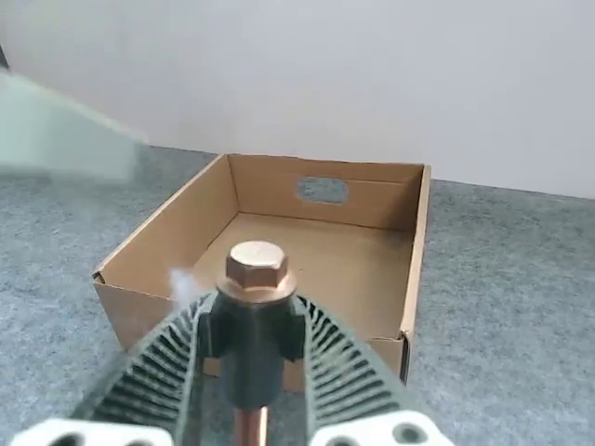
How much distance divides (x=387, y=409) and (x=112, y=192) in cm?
48.7

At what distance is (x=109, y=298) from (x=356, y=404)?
21.7 cm

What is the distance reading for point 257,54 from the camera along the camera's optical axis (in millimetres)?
471

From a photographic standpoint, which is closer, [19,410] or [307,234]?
[19,410]

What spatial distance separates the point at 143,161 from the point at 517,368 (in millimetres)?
506

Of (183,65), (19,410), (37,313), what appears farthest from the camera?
(183,65)

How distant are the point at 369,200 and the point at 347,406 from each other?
11.72 inches

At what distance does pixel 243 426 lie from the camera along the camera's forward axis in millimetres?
129

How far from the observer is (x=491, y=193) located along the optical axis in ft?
1.460

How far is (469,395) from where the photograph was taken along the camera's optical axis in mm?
243

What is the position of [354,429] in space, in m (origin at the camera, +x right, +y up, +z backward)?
(0.009, -0.036, -0.073)

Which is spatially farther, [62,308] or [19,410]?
[62,308]

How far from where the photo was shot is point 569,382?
0.246 metres

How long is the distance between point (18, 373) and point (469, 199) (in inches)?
16.34

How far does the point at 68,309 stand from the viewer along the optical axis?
0.325 meters

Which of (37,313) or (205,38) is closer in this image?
(37,313)

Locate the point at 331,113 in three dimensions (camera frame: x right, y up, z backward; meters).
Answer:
(0.031, 0.124, -0.476)

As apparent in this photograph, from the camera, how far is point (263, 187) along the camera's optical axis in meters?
0.407

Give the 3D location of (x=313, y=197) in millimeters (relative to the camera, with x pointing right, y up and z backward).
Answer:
(11, 28, -458)

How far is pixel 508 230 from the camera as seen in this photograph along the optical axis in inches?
15.11

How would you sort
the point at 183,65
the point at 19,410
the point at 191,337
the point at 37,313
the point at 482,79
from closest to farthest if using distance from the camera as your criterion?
the point at 191,337 → the point at 19,410 → the point at 37,313 → the point at 482,79 → the point at 183,65

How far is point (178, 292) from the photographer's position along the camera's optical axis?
1.070ft

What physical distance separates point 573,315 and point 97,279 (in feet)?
1.035
